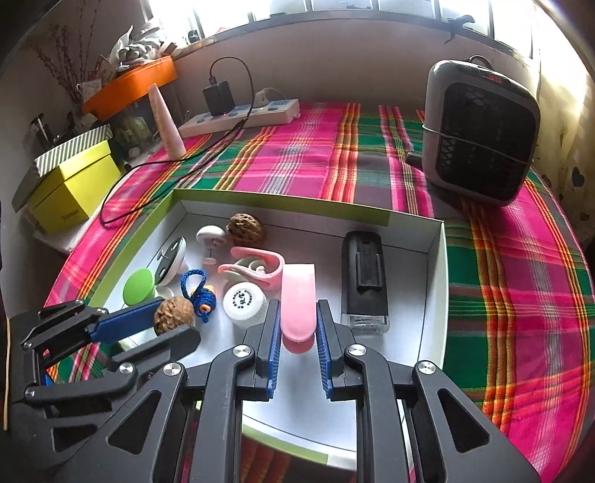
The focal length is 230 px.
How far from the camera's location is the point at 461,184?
169mm

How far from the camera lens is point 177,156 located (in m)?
0.336

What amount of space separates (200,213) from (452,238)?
0.776 ft

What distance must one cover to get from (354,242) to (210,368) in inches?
4.46

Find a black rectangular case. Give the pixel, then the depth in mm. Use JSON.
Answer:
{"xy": [365, 275], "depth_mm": 128}

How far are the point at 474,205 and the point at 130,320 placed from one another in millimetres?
300

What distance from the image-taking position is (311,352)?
0.416ft

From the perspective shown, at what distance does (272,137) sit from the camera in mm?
313

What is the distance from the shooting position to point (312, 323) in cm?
10.2

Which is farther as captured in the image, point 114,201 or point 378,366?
point 114,201

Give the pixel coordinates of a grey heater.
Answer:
(480,138)

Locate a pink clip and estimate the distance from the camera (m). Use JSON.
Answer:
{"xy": [297, 300], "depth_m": 0.111}

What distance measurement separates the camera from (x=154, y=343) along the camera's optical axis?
0.091m

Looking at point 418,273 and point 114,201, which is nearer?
point 418,273

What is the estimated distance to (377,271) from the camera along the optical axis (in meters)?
0.129

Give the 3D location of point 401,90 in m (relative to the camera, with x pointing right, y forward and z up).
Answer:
(0.225, 0.362, 0.338)

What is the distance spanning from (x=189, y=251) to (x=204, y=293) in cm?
6.6

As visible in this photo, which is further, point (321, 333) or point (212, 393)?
point (321, 333)

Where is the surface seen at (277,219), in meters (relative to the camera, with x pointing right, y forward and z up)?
(-0.015, 0.184, 0.024)

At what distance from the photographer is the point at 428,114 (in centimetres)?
15.4
